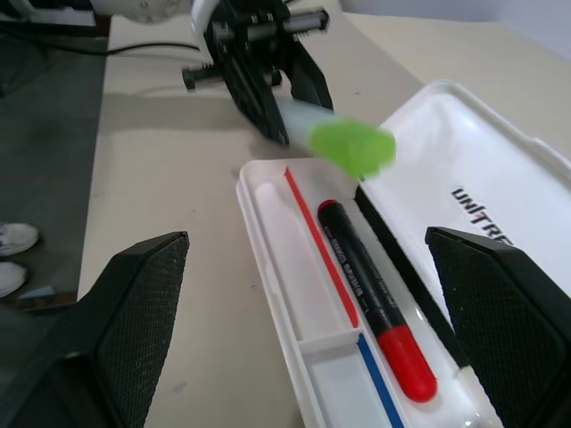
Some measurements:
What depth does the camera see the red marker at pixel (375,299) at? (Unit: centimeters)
Roughly 19.8 cm from the viewpoint.
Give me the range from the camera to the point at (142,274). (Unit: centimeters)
It's roughly 6.9 cm from the lens.
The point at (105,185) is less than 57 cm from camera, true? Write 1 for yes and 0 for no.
1
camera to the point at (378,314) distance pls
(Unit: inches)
7.6 in.
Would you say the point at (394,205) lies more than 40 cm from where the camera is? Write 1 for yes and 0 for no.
0
